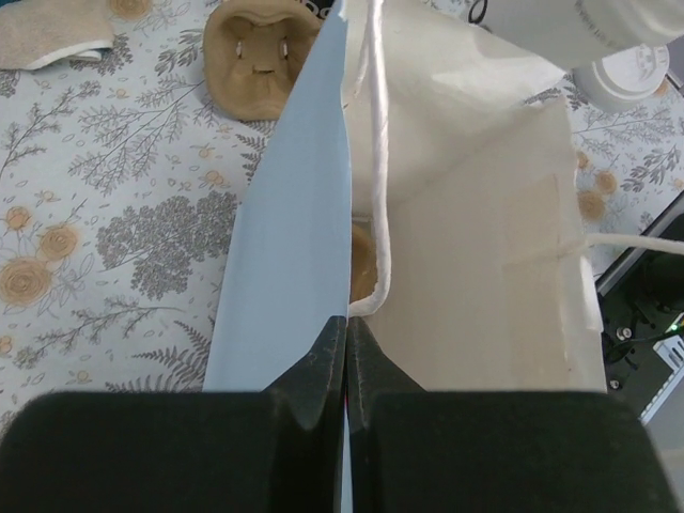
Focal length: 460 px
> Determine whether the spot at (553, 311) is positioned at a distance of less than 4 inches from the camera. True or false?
False.
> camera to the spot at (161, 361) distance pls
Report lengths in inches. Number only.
15.3
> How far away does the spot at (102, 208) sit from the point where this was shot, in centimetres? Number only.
41.1
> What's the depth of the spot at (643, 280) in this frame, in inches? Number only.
18.9
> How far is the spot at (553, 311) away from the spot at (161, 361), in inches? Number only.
12.3
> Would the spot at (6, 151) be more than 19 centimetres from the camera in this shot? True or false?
True.
